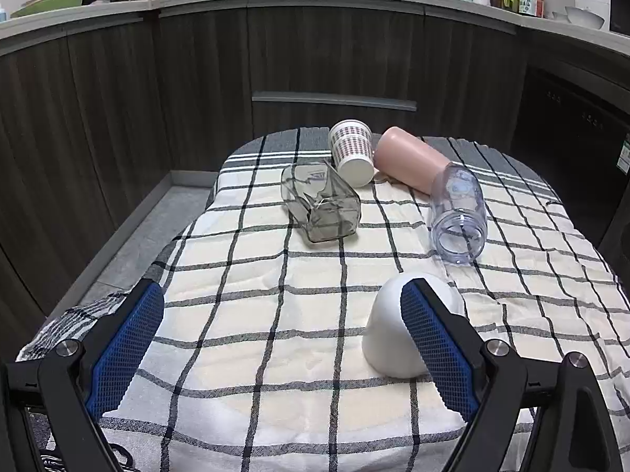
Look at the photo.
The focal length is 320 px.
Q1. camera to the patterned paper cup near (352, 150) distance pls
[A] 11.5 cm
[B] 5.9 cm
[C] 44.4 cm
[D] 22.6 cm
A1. [C]

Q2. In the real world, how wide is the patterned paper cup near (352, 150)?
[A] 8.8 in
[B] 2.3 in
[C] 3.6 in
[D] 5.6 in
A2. [B]

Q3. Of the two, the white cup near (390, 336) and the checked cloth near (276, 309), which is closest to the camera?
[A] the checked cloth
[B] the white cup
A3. [B]

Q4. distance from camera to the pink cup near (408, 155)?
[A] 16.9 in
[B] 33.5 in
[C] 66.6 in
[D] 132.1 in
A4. [A]

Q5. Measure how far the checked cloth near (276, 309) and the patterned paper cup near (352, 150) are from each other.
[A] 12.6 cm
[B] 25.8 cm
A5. [B]

